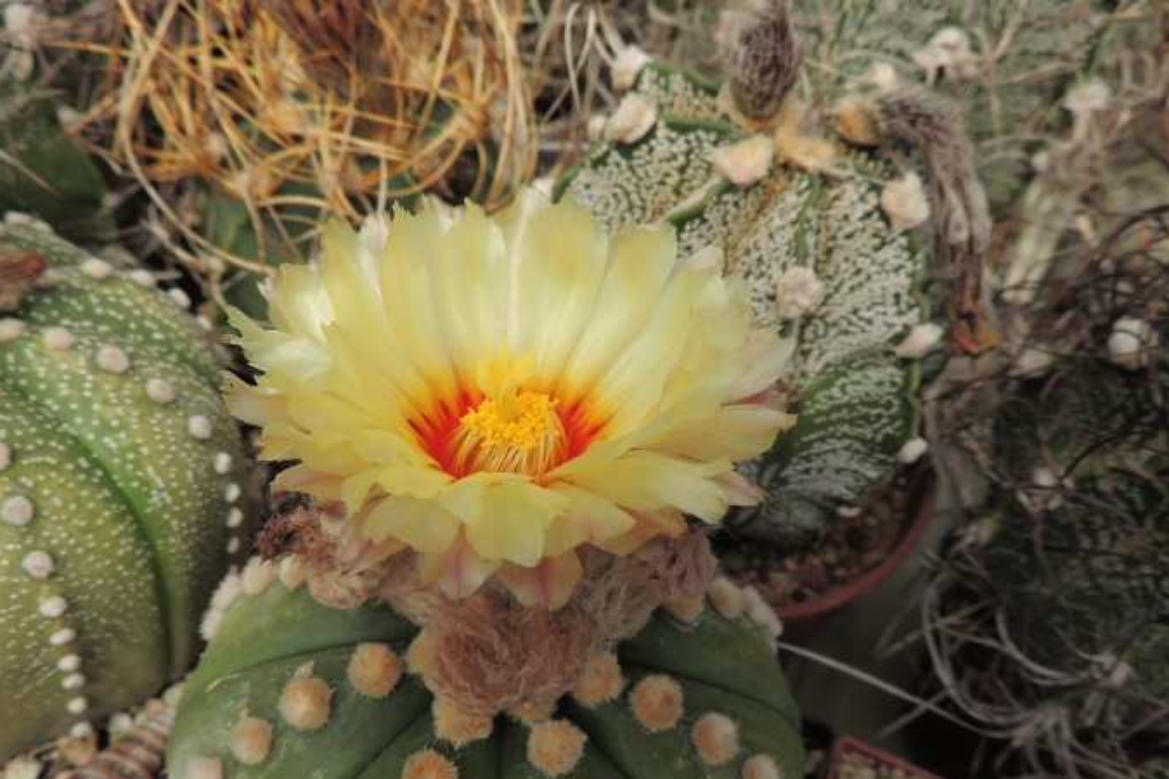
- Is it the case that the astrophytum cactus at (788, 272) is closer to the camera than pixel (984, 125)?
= yes
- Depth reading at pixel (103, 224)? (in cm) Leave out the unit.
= 20.2
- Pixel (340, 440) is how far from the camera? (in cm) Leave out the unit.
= 9.6
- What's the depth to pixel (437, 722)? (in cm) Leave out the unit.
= 12.6
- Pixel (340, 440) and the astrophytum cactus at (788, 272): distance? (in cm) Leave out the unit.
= 8.1
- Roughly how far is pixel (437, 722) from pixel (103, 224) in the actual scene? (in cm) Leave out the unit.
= 12.3
